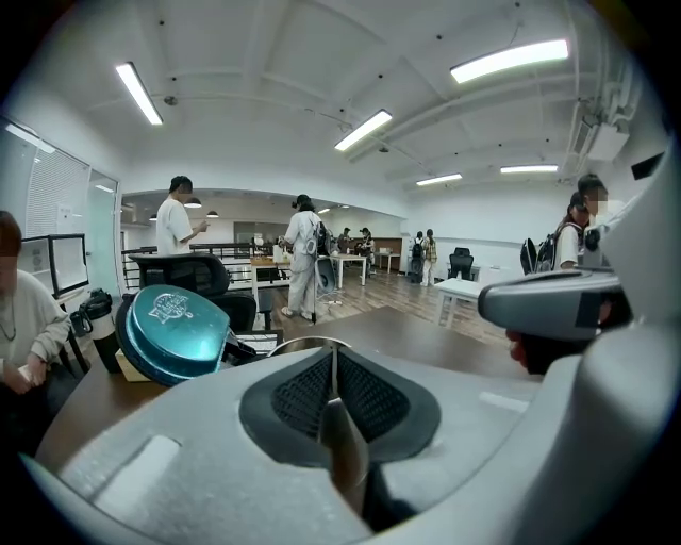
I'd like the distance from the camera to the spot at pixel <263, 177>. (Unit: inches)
Approx. 117.2 in
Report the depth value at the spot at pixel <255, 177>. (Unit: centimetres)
Approx. 289.5 cm
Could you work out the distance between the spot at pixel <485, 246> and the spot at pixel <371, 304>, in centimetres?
Approx. 408.4 cm
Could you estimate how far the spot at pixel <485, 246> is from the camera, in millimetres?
Approx. 3711 mm
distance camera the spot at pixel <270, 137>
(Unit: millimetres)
Approx. 2826 mm
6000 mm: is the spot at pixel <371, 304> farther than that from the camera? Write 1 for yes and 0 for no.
0
